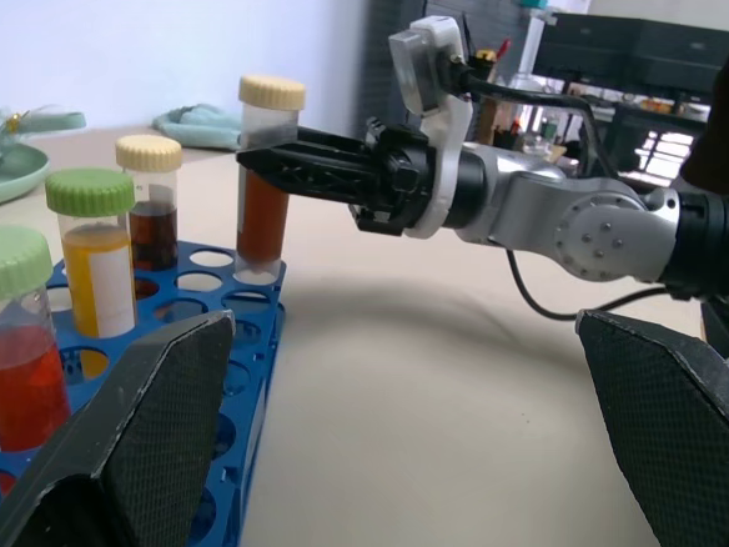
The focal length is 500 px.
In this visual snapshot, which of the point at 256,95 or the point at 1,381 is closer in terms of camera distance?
the point at 1,381

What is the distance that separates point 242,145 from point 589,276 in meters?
0.22

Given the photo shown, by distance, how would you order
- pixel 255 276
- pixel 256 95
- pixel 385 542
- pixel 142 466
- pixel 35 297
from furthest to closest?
pixel 255 276 > pixel 256 95 > pixel 385 542 > pixel 35 297 > pixel 142 466

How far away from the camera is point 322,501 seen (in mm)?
220

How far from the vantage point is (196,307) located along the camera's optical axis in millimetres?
272

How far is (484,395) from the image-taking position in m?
0.30

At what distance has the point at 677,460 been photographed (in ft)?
0.23

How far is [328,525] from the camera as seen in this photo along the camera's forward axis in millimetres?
210

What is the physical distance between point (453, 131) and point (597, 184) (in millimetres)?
93

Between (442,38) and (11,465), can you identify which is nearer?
(11,465)

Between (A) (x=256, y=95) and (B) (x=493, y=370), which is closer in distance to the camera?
(A) (x=256, y=95)

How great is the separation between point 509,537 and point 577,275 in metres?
0.16

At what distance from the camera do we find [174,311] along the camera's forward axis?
10.49 inches

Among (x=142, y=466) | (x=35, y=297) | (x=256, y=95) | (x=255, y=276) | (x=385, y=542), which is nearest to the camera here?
(x=142, y=466)

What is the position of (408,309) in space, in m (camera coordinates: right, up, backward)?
(0.034, -0.028, -0.386)

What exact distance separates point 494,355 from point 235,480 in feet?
0.71

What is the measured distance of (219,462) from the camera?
182 mm

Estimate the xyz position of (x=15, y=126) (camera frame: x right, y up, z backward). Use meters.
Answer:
(-0.331, 0.140, -0.464)

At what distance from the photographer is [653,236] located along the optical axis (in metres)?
0.28

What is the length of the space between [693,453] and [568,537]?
19.2 centimetres

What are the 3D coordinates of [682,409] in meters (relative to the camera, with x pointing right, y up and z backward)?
(0.045, -0.019, -0.069)

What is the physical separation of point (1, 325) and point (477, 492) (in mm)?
210

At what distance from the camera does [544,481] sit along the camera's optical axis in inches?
9.92
